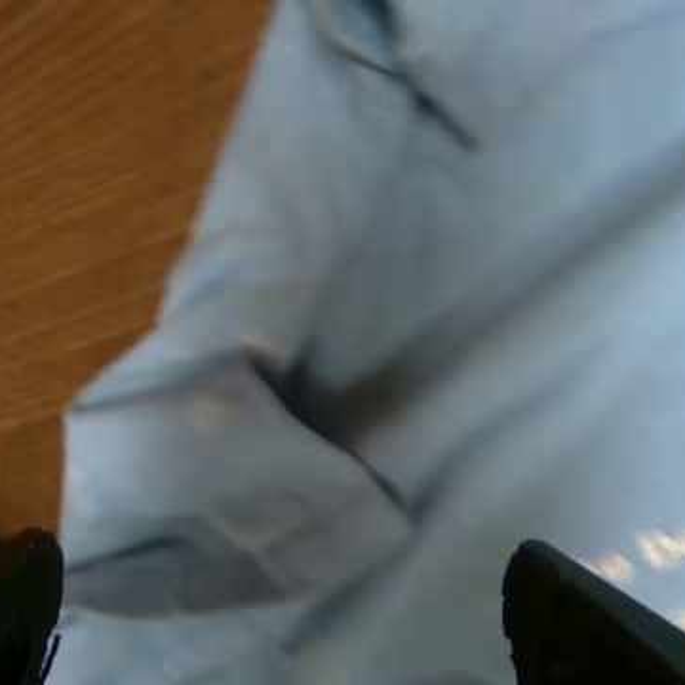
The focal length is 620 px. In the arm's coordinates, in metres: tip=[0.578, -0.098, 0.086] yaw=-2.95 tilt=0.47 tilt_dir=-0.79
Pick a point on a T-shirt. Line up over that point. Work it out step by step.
T-shirt: at (524, 330)
Where the gripper would land: (365, 442)
Gap right in the image ≈ 0.041 m
Gap up in the image ≈ 0.034 m
Image right, in the arm's axes = (cos(yaw), sin(yaw)) = (cos(-2.95), sin(-2.95)) = (-0.982, -0.190)
Image up, in the arm's axes = (-sin(yaw), cos(yaw)) = (0.190, -0.982)
Move = gap right × image right + gap up × image up = 0.041 × (-0.982, -0.190) + 0.034 × (0.190, -0.982) = (-0.034, -0.041) m
Goal = tip + move = (0.578, -0.098) + (-0.034, -0.041) = (0.544, -0.139) m
Length of the move = √((-0.034)² + (-0.041)²) = 0.053 m
Already lined up (within 0.02 m)? 0.053 ≥ 0.02, so no
